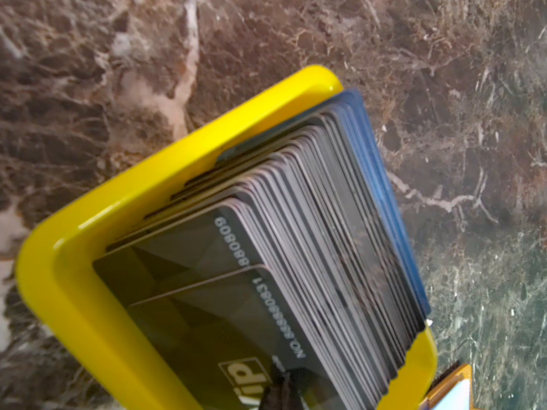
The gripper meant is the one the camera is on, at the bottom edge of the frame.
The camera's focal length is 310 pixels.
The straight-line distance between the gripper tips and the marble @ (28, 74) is 11 cm.
